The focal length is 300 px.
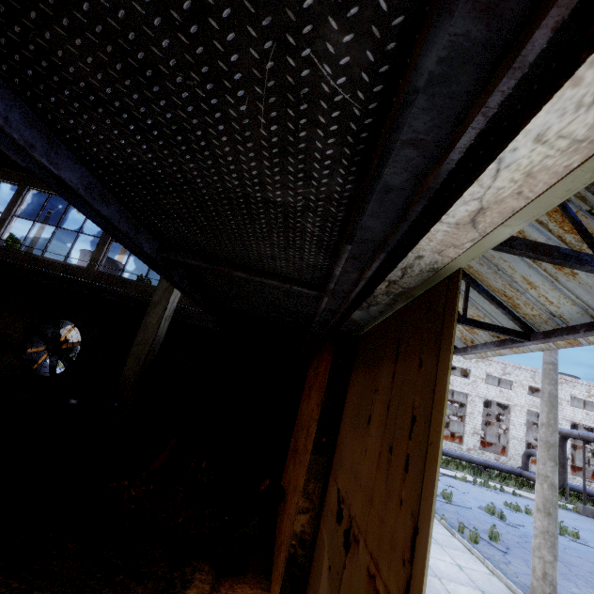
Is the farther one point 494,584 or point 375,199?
point 494,584

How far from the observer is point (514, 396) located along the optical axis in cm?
3194

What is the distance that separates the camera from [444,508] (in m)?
13.0

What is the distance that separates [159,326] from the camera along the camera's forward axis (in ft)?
24.8

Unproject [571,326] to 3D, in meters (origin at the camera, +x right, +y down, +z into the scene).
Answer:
(2.32, 0.25, 2.55)

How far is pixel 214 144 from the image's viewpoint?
1.46 meters

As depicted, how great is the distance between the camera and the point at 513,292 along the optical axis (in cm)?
286

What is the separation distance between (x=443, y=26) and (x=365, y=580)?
2751 millimetres

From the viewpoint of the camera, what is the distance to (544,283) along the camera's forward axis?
2.53m

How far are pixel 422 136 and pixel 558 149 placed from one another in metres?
0.40

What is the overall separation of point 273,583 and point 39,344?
447 inches

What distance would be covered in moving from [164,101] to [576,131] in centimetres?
148

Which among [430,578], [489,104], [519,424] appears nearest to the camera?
[489,104]

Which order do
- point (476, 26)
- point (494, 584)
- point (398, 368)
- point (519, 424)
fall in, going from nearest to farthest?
point (476, 26)
point (398, 368)
point (494, 584)
point (519, 424)

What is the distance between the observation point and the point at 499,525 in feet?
41.4

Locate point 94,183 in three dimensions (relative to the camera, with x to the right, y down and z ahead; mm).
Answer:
(-1421, -795, 2105)

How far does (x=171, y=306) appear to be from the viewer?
7.89m

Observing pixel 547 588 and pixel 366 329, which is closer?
pixel 366 329

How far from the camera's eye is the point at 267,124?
1262 mm

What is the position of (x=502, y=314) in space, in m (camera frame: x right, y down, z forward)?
(2.17, 0.18, 3.19)

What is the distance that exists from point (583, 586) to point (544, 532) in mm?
3864

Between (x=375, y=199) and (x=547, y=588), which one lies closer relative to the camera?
(x=375, y=199)

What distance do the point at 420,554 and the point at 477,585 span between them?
9.03 metres
